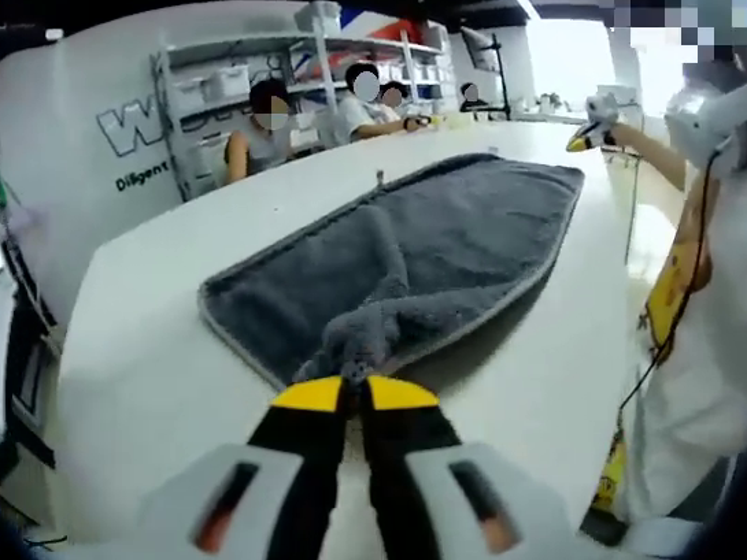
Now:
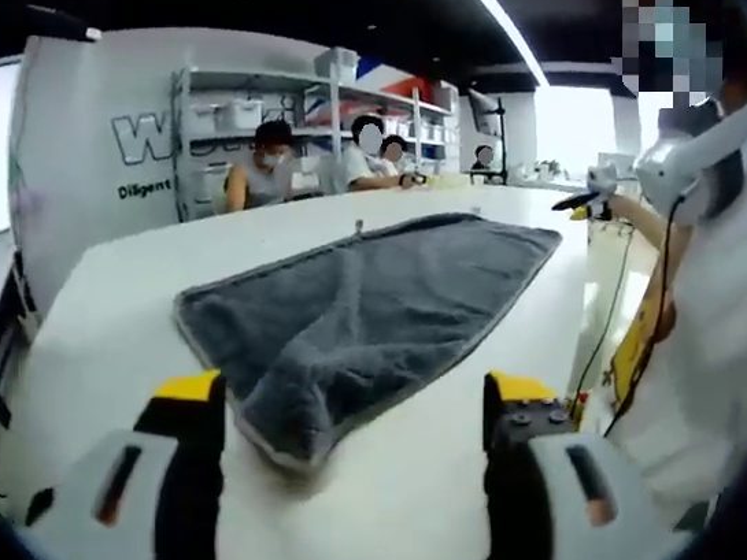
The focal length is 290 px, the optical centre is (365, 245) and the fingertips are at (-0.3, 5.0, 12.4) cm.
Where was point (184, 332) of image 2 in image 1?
[217, 330]
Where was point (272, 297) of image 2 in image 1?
[306, 273]
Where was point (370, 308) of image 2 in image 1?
[417, 272]
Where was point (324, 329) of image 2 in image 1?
[375, 300]
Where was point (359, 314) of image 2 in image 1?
[408, 275]
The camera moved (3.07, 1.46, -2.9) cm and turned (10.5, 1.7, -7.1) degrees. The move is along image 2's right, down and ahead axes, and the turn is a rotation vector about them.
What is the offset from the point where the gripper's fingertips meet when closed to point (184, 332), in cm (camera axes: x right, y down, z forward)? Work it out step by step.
Same point in image 1: (217, 330)
Lens distortion: too large to triangulate
Depth by eye ≈ 25.0 cm
Right of the camera ≈ -19.0 cm
Down from the camera ≈ 9.0 cm
From the fingertips = (right, down, depth) - fingertips = (-19.0, 9.0, 25.0) - (-0.3, 5.0, 12.4) = (-18.7, 4.0, 12.6) cm
Would the fingertips close on that exact spot? no
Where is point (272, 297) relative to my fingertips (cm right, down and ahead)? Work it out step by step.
Same point in image 1: (306, 273)
Lens distortion: too large to triangulate
Depth by eye ≈ 32.7 cm
Right of the camera ≈ -11.1 cm
Down from the camera ≈ 6.2 cm
From the fingertips = (right, down, depth) - fingertips = (-11.1, 6.2, 32.7) - (-0.3, 5.0, 12.4) = (-10.8, 1.2, 20.3) cm
Would the fingertips close on that exact spot? no
